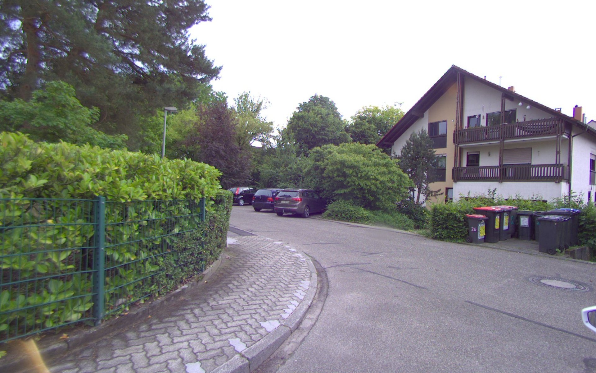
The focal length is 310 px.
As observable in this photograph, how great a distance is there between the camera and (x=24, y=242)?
5.12 metres

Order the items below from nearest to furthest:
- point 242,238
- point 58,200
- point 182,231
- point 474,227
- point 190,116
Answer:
point 58,200, point 182,231, point 242,238, point 474,227, point 190,116

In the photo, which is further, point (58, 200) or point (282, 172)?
point (282, 172)

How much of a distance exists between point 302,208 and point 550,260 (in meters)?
10.6

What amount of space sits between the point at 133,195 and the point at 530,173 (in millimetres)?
23656

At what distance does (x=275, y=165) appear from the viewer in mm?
25075

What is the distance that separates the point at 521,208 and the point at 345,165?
8.16 m

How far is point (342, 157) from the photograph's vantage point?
15801 mm

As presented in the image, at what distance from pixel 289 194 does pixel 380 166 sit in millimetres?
5271

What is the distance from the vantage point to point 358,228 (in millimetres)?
11402

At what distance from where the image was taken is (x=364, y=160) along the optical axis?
16.9 meters

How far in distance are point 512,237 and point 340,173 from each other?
27.9ft

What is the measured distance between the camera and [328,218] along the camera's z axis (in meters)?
15.2

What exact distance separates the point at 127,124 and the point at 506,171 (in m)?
24.7

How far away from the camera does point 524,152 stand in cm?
2147

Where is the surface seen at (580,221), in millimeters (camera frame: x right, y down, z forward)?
(8323, 932, 9075)

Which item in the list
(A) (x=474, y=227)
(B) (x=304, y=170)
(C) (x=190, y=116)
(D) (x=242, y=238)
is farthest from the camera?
(C) (x=190, y=116)

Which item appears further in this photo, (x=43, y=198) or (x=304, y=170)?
(x=304, y=170)

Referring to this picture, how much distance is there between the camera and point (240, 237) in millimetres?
7718

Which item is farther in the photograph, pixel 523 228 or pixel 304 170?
pixel 304 170

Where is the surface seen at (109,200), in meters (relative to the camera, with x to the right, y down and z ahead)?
(-1.83, 0.11, 2.93)

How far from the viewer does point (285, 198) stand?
1580 centimetres

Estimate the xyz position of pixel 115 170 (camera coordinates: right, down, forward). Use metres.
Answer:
(-1.87, -0.18, 3.08)
